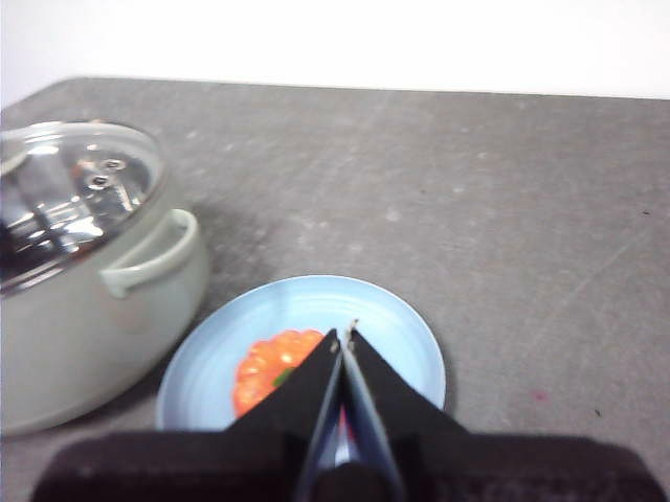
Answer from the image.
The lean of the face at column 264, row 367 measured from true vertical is 87°.
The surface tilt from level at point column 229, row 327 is 46°.
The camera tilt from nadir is 50°.
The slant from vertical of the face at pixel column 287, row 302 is 47°.
